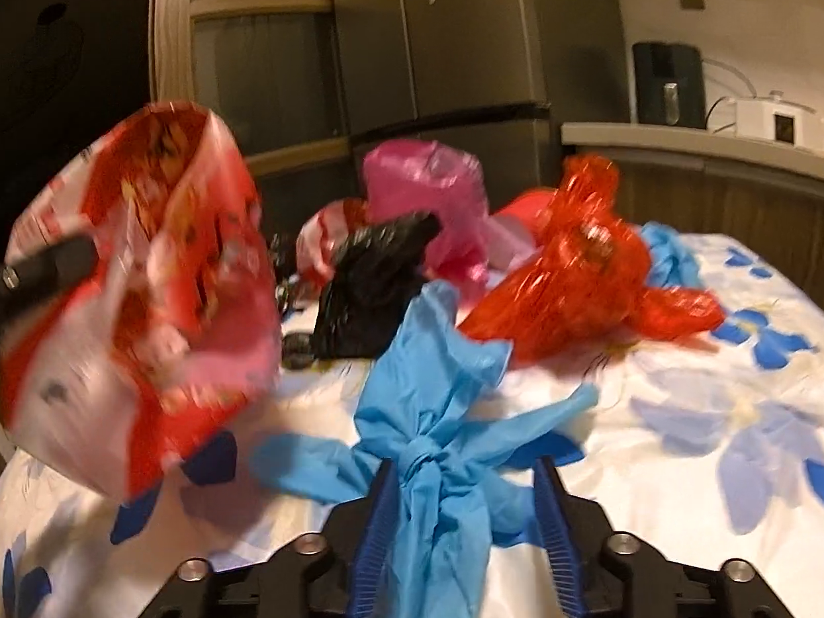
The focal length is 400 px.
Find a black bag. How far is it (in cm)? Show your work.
Pixel: (365, 292)
Edges: (345, 358), (402, 216)
Size in pixels = sqrt((402 - 345)^2 + (358 - 216)^2) = 153 px
Physical size ≈ 8.7 cm
Depth = focal length * physical size / size in pixels = 400 * 8.7 / 153 = 22.7 cm
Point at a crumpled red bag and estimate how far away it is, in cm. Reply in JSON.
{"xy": [577, 278], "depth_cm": 17.9}
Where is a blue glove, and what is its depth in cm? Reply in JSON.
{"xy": [435, 450], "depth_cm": 13.2}
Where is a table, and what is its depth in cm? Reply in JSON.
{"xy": [768, 372], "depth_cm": 18.4}
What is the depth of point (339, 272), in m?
0.209
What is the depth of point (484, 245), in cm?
26.4
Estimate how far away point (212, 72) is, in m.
0.771
